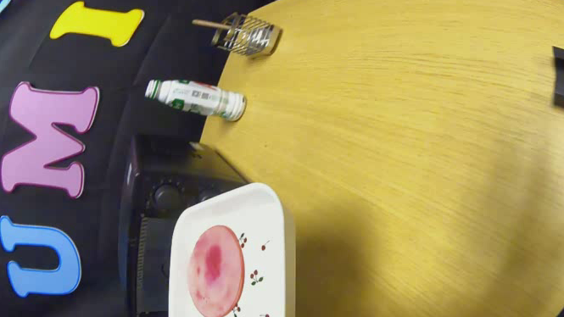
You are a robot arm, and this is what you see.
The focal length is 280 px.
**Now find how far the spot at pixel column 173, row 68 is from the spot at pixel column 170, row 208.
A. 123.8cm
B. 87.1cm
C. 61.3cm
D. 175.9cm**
C.

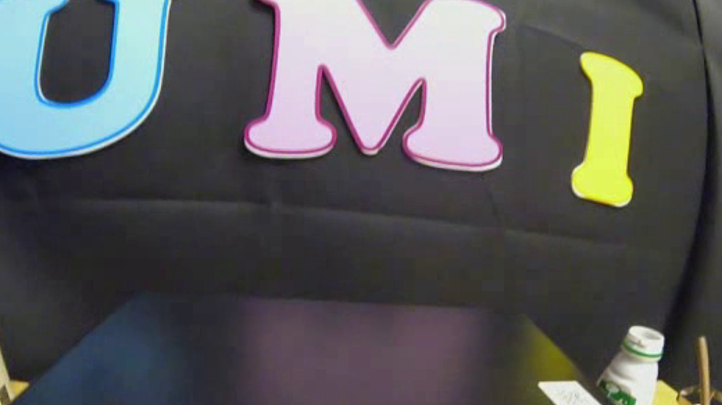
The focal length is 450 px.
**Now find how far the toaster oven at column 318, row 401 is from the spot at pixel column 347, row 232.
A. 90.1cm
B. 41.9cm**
B.

